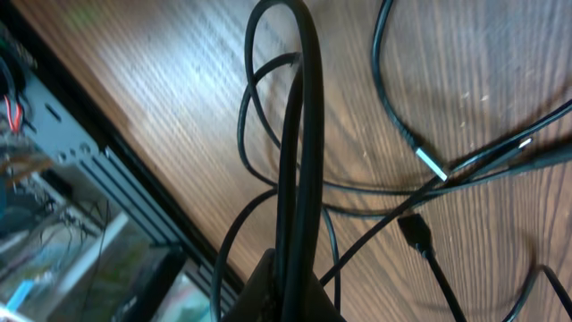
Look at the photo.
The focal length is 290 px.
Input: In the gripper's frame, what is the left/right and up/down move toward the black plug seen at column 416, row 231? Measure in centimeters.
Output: right 10.5 cm, down 8.2 cm
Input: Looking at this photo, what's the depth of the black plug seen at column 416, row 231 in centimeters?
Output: 23.5 cm
